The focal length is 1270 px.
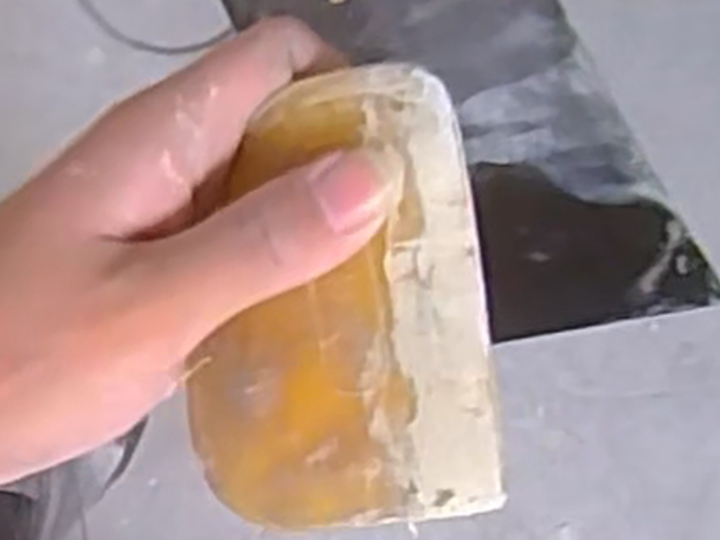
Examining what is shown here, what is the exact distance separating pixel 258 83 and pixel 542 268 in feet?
0.254

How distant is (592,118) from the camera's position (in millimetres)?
302

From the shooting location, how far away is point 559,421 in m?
1.345

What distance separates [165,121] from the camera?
0.901 feet

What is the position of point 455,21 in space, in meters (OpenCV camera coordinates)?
(0.023, -0.060, 0.310)

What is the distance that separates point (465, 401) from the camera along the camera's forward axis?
274 millimetres

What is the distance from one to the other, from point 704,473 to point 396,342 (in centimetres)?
112.0

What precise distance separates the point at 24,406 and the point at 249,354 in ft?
0.165

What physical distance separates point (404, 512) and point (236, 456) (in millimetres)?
38

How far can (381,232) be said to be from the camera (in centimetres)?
27.8

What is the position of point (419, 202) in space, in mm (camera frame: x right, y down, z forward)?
(13, -15, 278)

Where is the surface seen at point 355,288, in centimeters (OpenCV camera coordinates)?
(-0.1, 0.4, 27.9)

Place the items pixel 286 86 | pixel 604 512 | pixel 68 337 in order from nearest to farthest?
pixel 68 337
pixel 286 86
pixel 604 512

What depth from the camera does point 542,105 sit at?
0.304 m

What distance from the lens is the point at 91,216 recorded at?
26.6cm

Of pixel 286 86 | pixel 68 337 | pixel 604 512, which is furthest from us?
pixel 604 512

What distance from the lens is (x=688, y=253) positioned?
296mm

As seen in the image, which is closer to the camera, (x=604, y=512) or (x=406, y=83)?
(x=406, y=83)

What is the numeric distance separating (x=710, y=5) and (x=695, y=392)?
1.444 ft

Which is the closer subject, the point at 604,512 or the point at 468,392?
the point at 468,392

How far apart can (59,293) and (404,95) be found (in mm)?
86

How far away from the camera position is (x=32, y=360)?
25.5 cm
